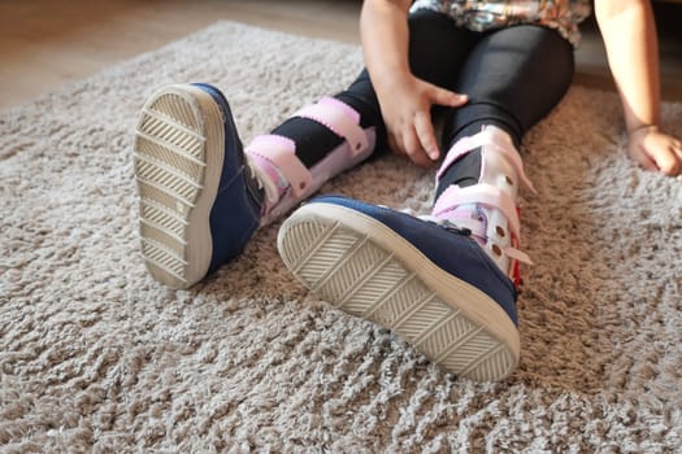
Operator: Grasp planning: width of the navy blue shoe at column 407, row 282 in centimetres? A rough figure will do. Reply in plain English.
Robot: Something like 8 cm.
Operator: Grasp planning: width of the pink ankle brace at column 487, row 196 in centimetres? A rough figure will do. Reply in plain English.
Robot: Something like 8 cm.
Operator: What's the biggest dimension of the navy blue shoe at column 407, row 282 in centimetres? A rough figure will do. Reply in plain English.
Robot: Somewhere around 17 cm.
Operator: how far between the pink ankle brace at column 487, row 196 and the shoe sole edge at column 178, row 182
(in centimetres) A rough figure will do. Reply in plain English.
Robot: Just about 23 cm.
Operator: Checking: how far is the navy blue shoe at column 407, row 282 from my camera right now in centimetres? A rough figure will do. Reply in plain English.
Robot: Roughly 68 cm from the viewpoint.
